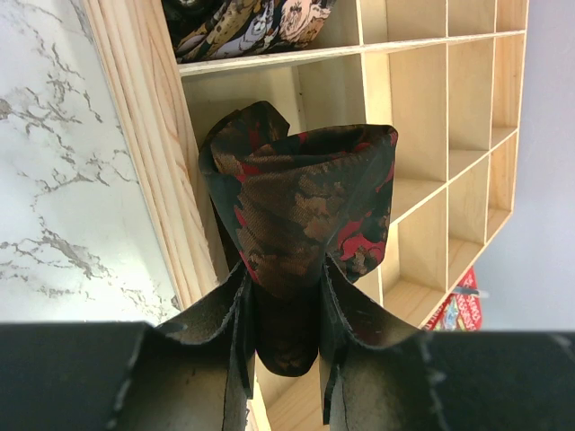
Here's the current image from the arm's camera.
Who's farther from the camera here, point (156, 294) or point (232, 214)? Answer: Point (156, 294)
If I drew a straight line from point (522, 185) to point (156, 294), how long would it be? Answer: 48.1 cm
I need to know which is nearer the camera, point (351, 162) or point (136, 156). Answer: Point (351, 162)
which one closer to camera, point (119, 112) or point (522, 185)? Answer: Point (119, 112)
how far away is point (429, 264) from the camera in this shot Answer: 32.8 cm
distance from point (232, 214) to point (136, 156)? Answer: 6.4 cm
